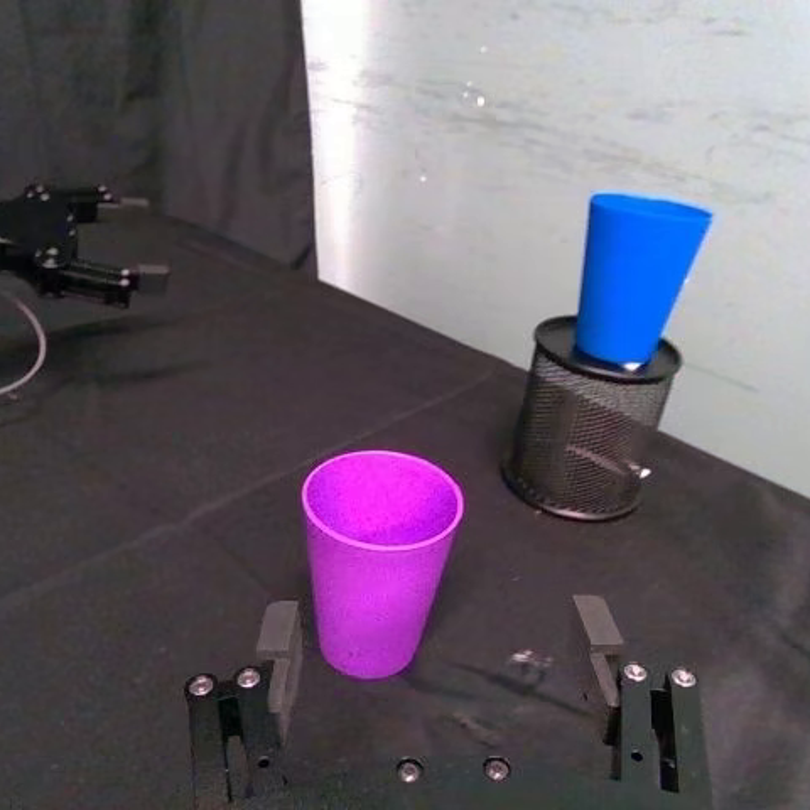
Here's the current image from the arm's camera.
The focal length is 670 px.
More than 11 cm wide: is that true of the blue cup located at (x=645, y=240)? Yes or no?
no
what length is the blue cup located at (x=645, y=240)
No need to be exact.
9 cm
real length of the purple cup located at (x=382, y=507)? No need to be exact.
10 cm
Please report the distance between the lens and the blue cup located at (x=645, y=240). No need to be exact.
33 cm
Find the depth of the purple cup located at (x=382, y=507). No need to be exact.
30 cm
